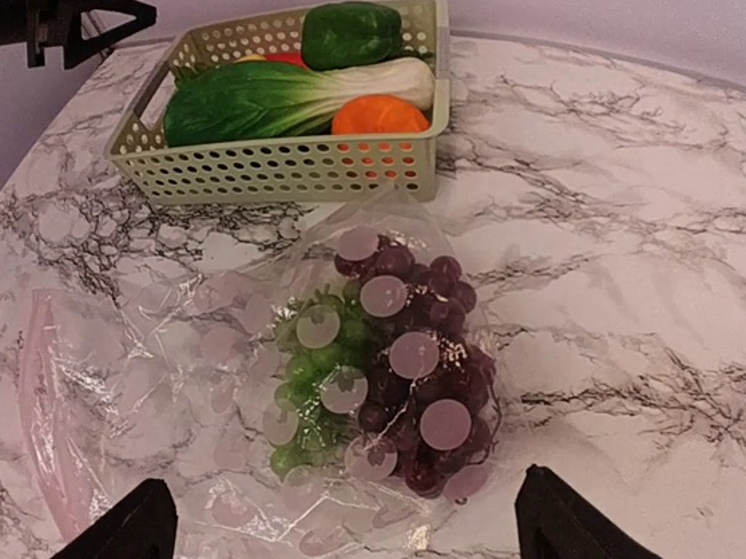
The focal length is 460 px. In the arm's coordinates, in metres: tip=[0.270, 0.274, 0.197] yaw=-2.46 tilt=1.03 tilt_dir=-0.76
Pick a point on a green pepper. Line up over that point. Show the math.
Green pepper: pixel (352, 34)
Spot straight below the gripper: (407, 516)
Offset right in the image ≈ -0.009 m
Offset up in the image ≈ 0.362 m
Image right, in the arm's axes = (cos(yaw), sin(yaw)) = (cos(-2.46), sin(-2.46)) = (-0.777, -0.630)
Image up, in the arm's axes = (-sin(yaw), cos(yaw)) = (0.630, -0.777)
Move = offset right × image right + offset up × image up = -0.009 × (-0.777, -0.630) + 0.362 × (0.630, -0.777) = (0.235, -0.276) m
Target = tip + move = (0.270, 0.274) + (0.235, -0.276) = (0.505, -0.002) m
Length of the move = √(0.235² + (-0.276)²) = 0.362 m
Lined up already (within 0.02 m)? 0.362 ≥ 0.02, so no
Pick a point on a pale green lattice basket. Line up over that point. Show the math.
Pale green lattice basket: pixel (322, 167)
Spot straight below the gripper: (407, 516)
Offset right in the image ≈ -0.044 m
Offset up in the image ≈ 0.241 m
Image right, in the arm's axes = (cos(yaw), sin(yaw)) = (cos(-2.46), sin(-2.46)) = (-0.777, -0.630)
Image up, in the arm's axes = (-sin(yaw), cos(yaw)) = (0.630, -0.777)
Move = offset right × image right + offset up × image up = -0.044 × (-0.777, -0.630) + 0.241 × (0.630, -0.777) = (0.186, -0.160) m
Target = tip + move = (0.270, 0.274) + (0.186, -0.160) = (0.456, 0.114) m
Length of the move = √(0.186² + (-0.160)²) = 0.245 m
Lined up already (within 0.02 m)? 0.245 ≥ 0.02, so no
